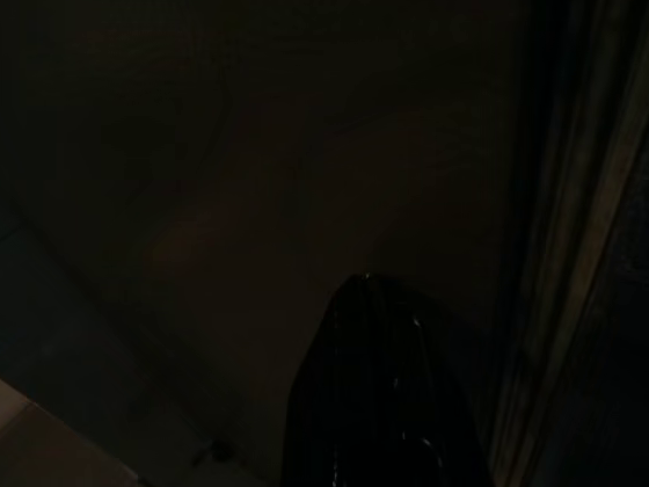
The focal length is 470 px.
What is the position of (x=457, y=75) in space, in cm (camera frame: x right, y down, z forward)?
(1.8, -2.3, 6.5)

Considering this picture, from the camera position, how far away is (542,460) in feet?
0.382

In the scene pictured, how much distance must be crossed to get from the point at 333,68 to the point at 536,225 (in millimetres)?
40

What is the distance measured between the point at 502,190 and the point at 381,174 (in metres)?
0.020

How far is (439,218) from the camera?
0.265 feet

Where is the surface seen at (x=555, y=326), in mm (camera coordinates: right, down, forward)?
(41, 15, 84)

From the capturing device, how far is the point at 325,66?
0.075 m

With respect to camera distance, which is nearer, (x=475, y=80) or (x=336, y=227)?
(x=475, y=80)

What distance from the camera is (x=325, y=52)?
0.241 feet

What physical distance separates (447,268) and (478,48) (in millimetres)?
40

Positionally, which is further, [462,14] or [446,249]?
[446,249]

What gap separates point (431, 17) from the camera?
0.202 feet

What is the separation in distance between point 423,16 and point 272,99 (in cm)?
3.3

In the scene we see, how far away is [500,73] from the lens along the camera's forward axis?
0.062 metres

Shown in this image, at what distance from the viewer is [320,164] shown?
89 mm

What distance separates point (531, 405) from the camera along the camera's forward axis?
4.06 inches

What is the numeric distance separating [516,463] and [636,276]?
0.074m

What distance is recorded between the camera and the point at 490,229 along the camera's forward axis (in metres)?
0.077

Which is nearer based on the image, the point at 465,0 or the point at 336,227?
the point at 465,0

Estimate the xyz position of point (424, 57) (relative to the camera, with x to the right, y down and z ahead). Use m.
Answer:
(0.014, -0.026, 0.066)
